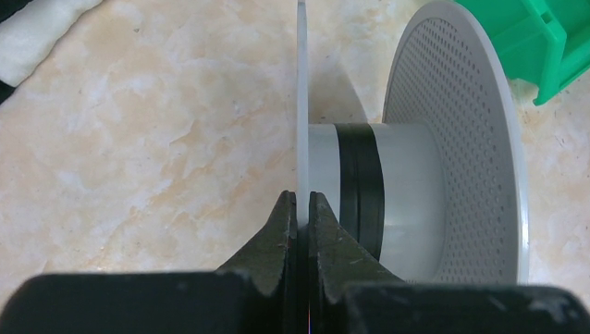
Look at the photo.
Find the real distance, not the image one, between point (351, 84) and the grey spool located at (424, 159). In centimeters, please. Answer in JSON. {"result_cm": 15.2}
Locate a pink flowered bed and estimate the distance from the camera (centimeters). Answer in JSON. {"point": null, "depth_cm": null}
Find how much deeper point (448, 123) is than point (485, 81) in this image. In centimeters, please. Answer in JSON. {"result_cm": 3.0}
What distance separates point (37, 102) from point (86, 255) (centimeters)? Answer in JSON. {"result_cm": 12.1}
